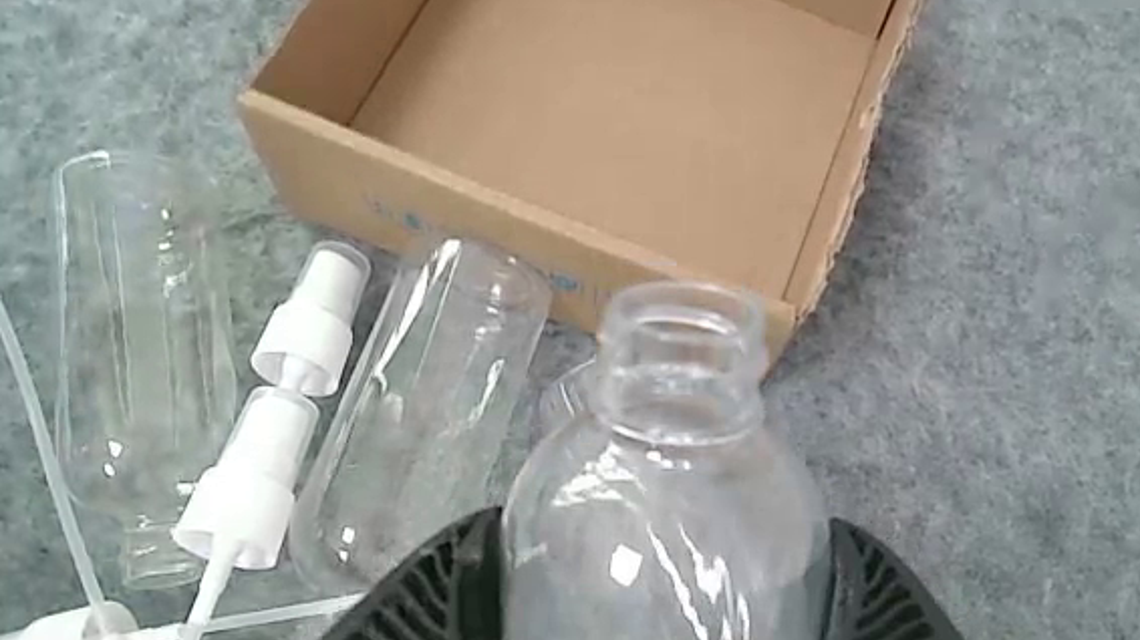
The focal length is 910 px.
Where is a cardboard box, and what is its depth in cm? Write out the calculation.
Position in the image: (403, 182)
Endpoints: (272, 56), (873, 136)
Span in pixels = √((873 - 272)² + (136 - 56)²) = 606 px
Physical span ≈ 17.2 cm
Depth = focal length × physical span / span in pixels = 910 × 17.2 / 606 = 25.8 cm
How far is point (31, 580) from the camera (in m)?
0.240
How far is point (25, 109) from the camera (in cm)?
29.7
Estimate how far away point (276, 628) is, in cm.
24.0
